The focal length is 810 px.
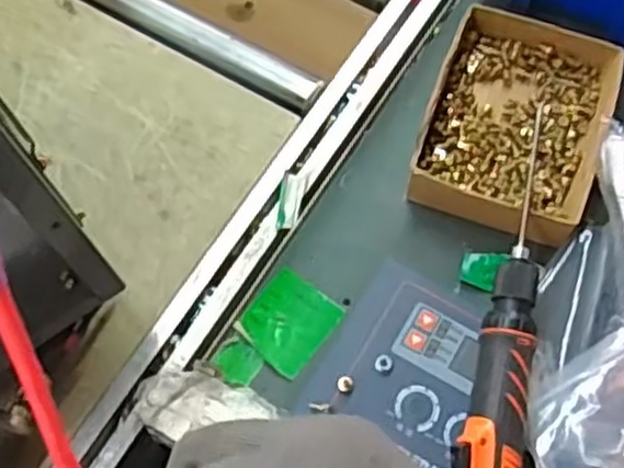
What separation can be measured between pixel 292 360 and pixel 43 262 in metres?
0.189

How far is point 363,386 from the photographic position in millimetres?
586

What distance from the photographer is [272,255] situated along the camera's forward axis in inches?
25.29

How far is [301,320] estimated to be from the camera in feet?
1.985

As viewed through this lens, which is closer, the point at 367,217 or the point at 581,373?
the point at 581,373

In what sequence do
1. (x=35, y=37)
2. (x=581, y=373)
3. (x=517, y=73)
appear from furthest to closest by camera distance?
1. (x=35, y=37)
2. (x=517, y=73)
3. (x=581, y=373)

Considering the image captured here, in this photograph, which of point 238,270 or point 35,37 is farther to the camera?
point 35,37

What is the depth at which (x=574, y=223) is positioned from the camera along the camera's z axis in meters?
0.603

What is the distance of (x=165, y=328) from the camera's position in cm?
63.9

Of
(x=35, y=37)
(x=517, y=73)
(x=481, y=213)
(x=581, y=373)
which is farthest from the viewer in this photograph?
(x=35, y=37)

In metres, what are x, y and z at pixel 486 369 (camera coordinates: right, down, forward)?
(0.120, 0.094, 0.547)

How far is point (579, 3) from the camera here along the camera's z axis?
2.223ft

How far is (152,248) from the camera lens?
2.181 ft

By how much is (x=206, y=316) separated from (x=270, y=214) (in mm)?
99

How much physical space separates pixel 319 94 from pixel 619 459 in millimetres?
391

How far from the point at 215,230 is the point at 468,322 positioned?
0.218 m

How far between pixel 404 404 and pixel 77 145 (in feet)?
1.150

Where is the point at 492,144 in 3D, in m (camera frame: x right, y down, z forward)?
(0.147, -0.072, 0.651)

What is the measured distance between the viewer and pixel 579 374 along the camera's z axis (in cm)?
55.5

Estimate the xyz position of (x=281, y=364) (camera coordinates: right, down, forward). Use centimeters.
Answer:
(-2.2, 9.5, 59.1)

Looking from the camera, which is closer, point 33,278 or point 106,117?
point 33,278

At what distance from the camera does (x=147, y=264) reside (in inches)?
25.94

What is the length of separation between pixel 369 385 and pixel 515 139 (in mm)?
234
